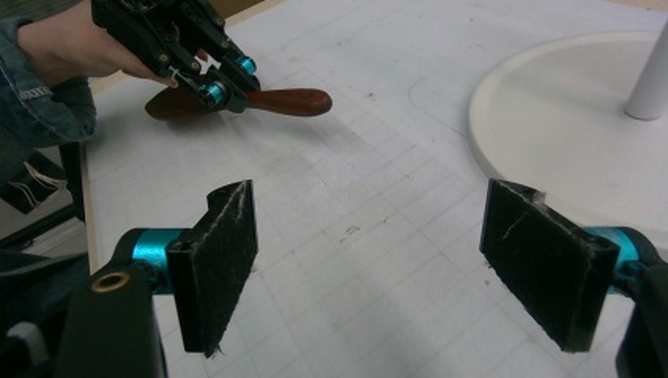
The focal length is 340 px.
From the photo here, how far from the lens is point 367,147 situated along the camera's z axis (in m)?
0.268

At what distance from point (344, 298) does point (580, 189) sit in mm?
146

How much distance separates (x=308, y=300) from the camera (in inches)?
7.72

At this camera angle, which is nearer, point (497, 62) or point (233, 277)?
point (233, 277)

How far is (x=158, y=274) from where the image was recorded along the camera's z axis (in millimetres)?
72

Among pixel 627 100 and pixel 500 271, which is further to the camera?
pixel 627 100

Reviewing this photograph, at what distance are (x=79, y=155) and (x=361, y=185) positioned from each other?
326 millimetres

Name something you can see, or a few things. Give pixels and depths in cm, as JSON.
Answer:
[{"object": "utensil", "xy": [284, 100], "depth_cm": 26.0}]

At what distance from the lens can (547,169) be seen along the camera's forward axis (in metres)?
0.204

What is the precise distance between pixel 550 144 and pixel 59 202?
1762 mm

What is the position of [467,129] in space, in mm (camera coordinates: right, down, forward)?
(100, -44, 256)

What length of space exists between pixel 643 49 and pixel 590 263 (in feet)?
0.942

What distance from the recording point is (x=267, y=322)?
0.193 metres

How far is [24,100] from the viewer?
29.2 centimetres

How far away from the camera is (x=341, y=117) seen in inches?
11.85

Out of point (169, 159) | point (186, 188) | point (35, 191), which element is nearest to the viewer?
point (186, 188)

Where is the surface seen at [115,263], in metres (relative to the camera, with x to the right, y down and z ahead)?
(-0.046, 0.016, 0.072)

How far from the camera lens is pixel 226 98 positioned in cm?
27.9
